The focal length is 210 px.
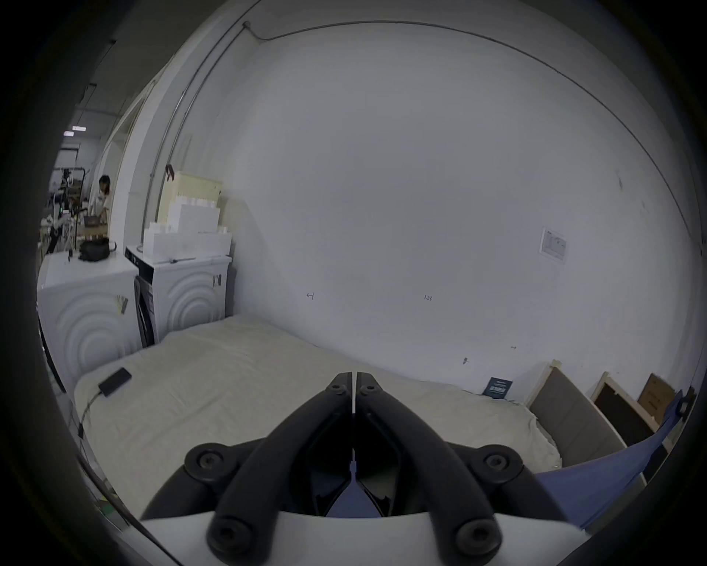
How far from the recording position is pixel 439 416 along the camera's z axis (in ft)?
2.573

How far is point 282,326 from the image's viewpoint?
132.4cm

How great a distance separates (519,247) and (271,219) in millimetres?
1479

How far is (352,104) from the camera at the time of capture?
3.266 feet

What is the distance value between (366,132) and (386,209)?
50.0 centimetres

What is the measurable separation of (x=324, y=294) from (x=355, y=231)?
1.320 feet

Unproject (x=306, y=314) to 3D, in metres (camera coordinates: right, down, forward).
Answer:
(-0.295, 0.190, 1.260)

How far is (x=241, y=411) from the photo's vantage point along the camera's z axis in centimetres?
57.4

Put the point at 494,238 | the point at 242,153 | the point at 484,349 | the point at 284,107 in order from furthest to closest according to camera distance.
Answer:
the point at 242,153, the point at 284,107, the point at 484,349, the point at 494,238

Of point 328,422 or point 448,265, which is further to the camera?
point 448,265

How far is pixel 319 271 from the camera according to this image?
1.198 m

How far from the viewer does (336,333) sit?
1223 millimetres

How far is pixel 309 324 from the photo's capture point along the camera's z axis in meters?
1.265

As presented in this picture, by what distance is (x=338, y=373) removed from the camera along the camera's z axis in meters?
0.985

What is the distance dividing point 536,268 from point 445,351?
0.709 metres

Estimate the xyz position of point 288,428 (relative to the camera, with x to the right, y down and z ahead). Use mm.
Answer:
(-23, 51, 60)

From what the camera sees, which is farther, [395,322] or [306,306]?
[306,306]

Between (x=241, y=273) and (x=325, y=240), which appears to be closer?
(x=325, y=240)

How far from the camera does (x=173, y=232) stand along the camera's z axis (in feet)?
2.603

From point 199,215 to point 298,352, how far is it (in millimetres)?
958

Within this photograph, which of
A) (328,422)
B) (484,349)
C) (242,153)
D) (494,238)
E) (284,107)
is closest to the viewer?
(328,422)

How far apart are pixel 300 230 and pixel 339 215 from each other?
256 mm

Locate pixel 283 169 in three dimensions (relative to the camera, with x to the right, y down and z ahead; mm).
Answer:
(-459, -741, 1173)
